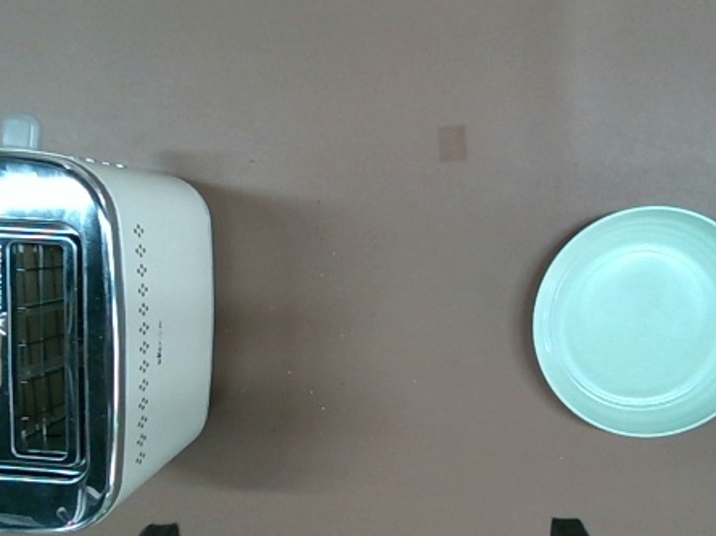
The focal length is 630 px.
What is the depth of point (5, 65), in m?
0.550
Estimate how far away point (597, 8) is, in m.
0.521
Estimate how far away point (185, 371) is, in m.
0.493
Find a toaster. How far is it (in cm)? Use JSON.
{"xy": [90, 248], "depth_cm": 38.0}
